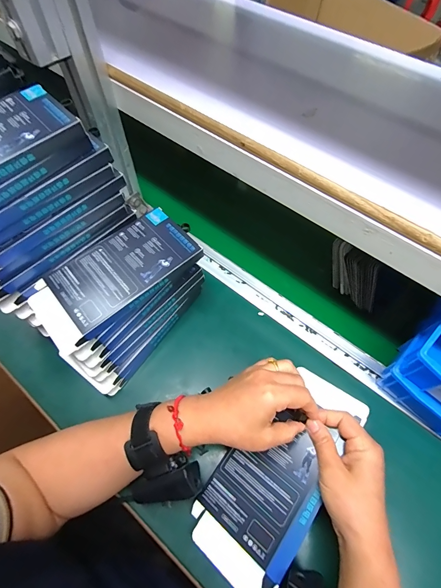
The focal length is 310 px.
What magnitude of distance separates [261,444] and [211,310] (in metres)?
0.21

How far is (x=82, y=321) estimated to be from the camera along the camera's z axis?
33.8 cm

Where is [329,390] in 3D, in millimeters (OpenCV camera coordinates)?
(132, 117, 375)

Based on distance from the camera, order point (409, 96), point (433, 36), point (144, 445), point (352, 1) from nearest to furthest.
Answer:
point (144, 445) < point (409, 96) < point (433, 36) < point (352, 1)

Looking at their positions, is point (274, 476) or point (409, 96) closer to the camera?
point (274, 476)

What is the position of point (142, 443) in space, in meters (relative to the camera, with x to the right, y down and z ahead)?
(-0.079, 0.151, 0.317)

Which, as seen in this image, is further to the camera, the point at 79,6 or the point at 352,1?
the point at 352,1

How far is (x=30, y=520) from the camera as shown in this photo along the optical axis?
0.30 metres

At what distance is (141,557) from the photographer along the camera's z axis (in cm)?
39.3

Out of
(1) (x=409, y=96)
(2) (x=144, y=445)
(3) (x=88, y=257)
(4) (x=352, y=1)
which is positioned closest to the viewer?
(2) (x=144, y=445)

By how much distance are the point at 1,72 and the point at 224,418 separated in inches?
24.78

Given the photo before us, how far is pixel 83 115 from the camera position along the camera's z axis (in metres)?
0.42

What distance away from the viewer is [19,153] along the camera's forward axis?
0.948 ft

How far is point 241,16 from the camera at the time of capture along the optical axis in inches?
19.52

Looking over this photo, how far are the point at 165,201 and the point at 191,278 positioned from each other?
525 millimetres

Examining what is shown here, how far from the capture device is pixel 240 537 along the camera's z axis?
0.33 meters

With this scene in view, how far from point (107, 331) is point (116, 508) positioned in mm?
245

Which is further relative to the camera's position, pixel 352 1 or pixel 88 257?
pixel 352 1

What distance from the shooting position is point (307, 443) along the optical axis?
1.156ft

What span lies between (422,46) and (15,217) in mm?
1610

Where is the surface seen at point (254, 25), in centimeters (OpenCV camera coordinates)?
(5.5, -43.5, 49.1)

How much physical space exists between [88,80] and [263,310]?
0.38 m

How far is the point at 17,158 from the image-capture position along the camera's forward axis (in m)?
0.29
